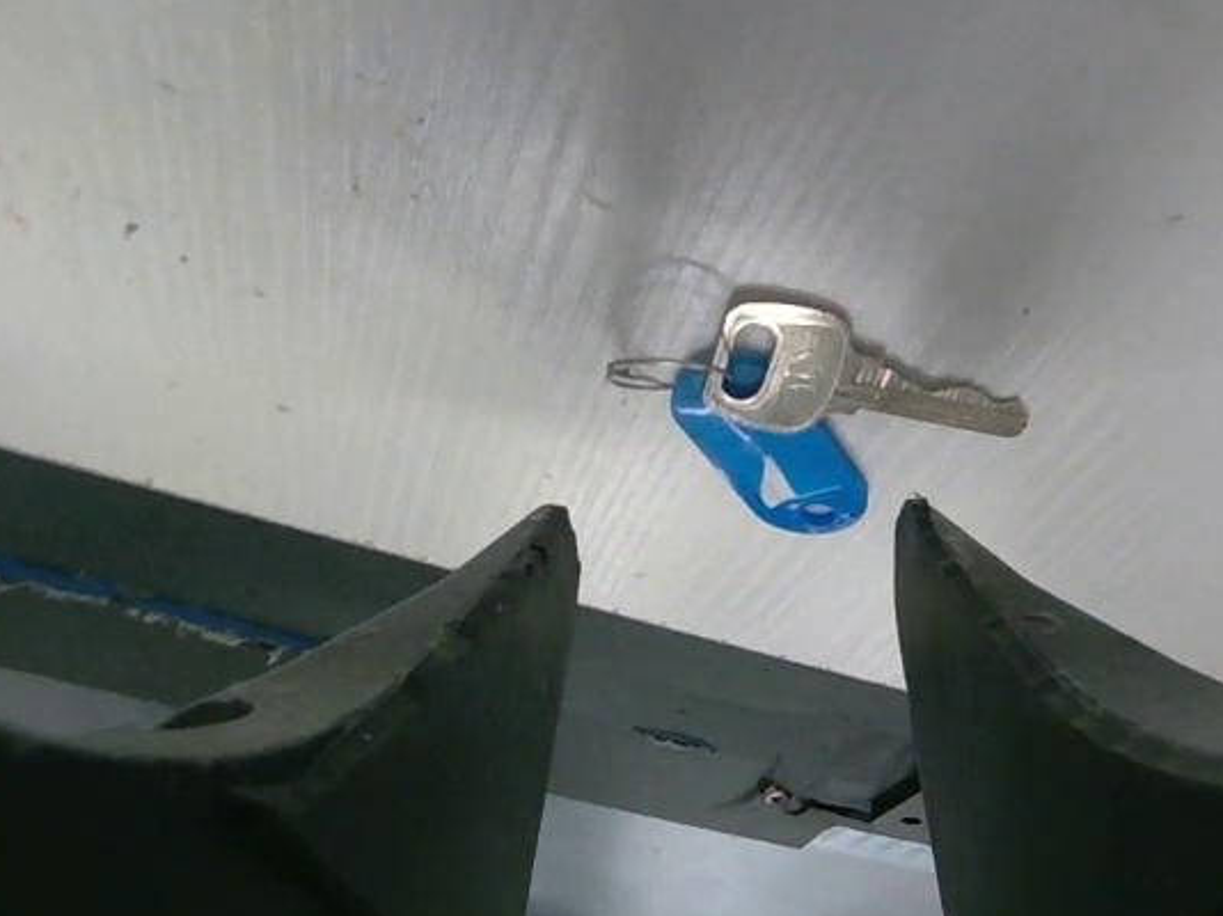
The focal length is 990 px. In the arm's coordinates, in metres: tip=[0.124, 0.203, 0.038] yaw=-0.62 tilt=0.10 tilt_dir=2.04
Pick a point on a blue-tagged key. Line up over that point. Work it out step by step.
Blue-tagged key: pixel (823, 504)
Spot straight below the gripper: (744, 420)
Offset right in the image ≈ 0.014 m
Offset up in the image ≈ -0.023 m
Image right, in the arm's axes = (cos(yaw), sin(yaw)) = (cos(-0.62), sin(-0.62)) = (0.814, -0.581)
Image up, in the arm's axes = (-sin(yaw), cos(yaw)) = (0.581, 0.814)
Move = offset right × image right + offset up × image up = 0.014 × (0.814, -0.581) + (-0.023) × (0.581, 0.814) = (-0.002, -0.027) m
Goal = tip + move = (0.124, 0.203) + (-0.002, -0.027) = (0.122, 0.176) m
Distance to move = √((-0.002)² + (-0.027)²) = 0.027 m
Lined up before moving (within 0.02 m)? 0.027 ≥ 0.02, so no
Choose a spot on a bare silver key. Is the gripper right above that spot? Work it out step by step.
Bare silver key: pixel (823, 378)
Spot straight below the gripper: (744, 420)
Offset right in the image ≈ 0.012 m
Offset up in the image ≈ 0.009 m
Image right, in the arm's axes = (cos(yaw), sin(yaw)) = (cos(-0.62), sin(-0.62)) = (0.814, -0.581)
Image up, in the arm's axes = (-sin(yaw), cos(yaw)) = (0.581, 0.814)
Move = offset right × image right + offset up × image up = 0.012 × (0.814, -0.581) + 0.009 × (0.581, 0.814) = (0.015, 0.000) m
Goal = tip + move = (0.124, 0.203) + (0.015, 0.000) = (0.139, 0.203) m
Distance to move = √(0.015² + 0.000²) = 0.015 m
Lined up (within 0.02 m)? 0.015 < 0.02, so yes
